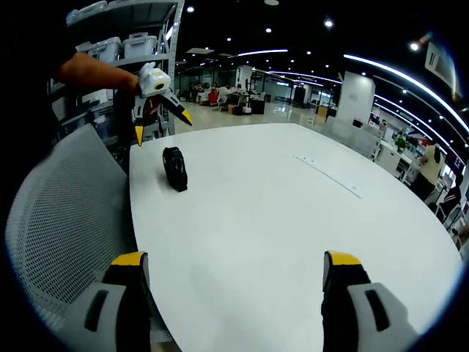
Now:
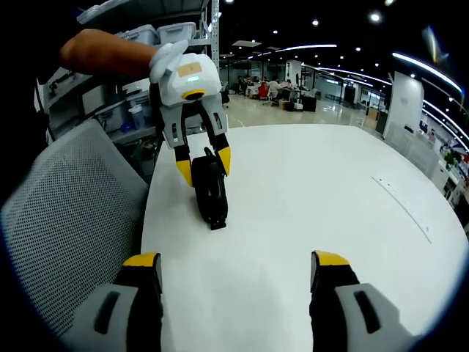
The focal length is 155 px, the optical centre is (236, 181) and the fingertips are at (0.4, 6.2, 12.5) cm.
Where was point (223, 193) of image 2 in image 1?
[185, 170]
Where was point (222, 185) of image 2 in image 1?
[183, 163]
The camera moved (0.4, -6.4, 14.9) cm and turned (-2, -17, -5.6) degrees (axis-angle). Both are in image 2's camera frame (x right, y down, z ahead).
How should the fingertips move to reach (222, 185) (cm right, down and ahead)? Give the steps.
In image 1: (183, 163)
Lens distortion: small
With the camera's turn undone = (183, 163) rotated by (2, 17, 5.6) degrees = (233, 156)
Disparity in y = 156 - 185 = -29 px
Pixels from centre = 156 - 181 = -25 px
Depth = (focal length * move down - pixels from centre * move ahead) / disparity = (155 * (-6.4) - (-25) * 14.9) / (-29) = (-992 - (-372.5)) / (-29) = -619.5 / (-29) = 21.4 cm
Right of the camera = (x - centre x) * depth / focal length = (222 - 236) * 21.4 / 155 = -1.9 cm
Down from the camera = (y - centre y) * depth / focal length = (185 - 181) * 21.4 / 155 = 0.6 cm
From the fingertips = (right, down, depth) - fingertips = (-1.9, 0.6, 21.4) - (0.4, 6.2, 12.5) = (-2.3, -5.6, 8.9) cm
Is that point where the fingertips would close? no
